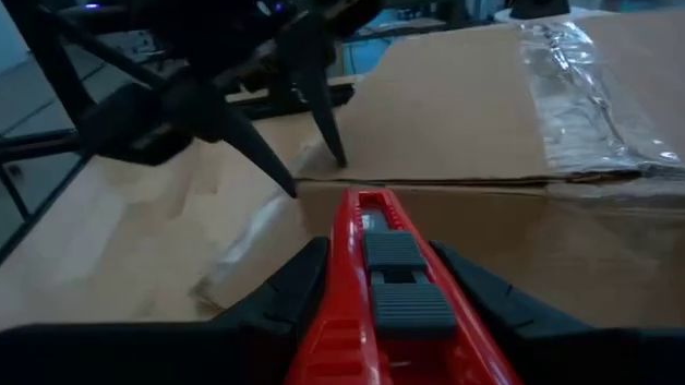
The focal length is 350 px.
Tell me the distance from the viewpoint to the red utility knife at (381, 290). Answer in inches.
It's 2.7in away.
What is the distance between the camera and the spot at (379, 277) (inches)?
Depth: 3.0in.
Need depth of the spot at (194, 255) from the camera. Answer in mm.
Somewhere near 391mm.
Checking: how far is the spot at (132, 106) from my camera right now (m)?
Roughly 0.193m from the viewpoint.
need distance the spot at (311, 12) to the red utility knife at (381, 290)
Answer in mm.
Looks like 174mm.
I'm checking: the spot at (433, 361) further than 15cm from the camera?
No.
